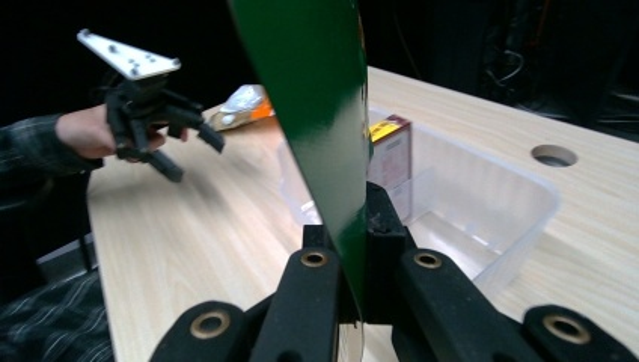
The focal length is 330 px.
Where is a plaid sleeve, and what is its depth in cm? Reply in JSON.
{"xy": [36, 156], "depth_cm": 39.7}
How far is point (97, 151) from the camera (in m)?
0.42
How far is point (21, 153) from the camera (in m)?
0.39
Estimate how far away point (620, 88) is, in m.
1.72
